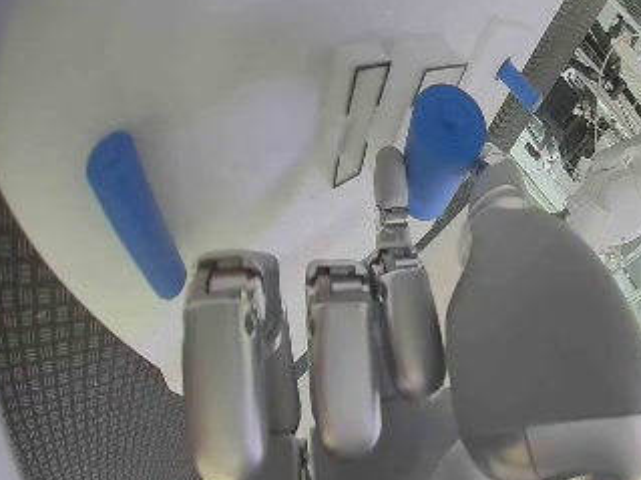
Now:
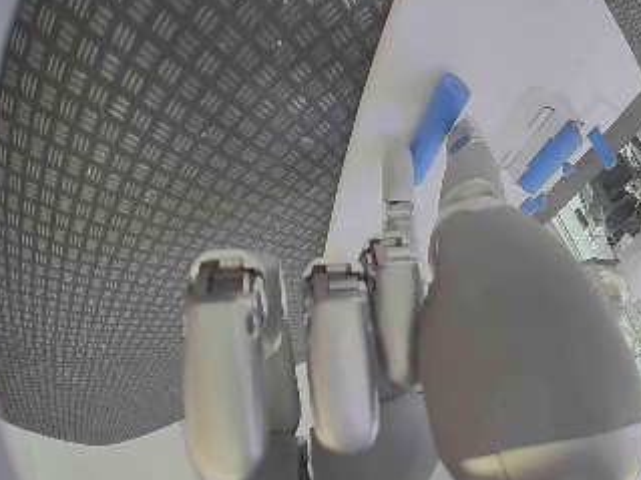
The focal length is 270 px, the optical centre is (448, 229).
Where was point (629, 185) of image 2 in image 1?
[577, 108]
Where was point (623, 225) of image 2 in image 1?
[578, 149]
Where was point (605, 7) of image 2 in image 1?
out of view
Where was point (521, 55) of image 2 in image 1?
[260, 9]
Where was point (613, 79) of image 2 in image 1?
out of view
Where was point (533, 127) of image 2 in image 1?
[359, 108]
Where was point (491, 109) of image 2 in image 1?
[264, 118]
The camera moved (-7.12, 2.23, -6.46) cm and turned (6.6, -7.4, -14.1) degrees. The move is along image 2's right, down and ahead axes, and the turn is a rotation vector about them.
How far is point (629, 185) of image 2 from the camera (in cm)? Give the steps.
In image 1: (577, 108)
Lens distortion: too large to triangulate
Depth by eye ≈ 155.9 cm
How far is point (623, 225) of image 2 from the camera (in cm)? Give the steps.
In image 1: (578, 149)
Lens distortion: too large to triangulate
Depth by eye ≈ 159.4 cm
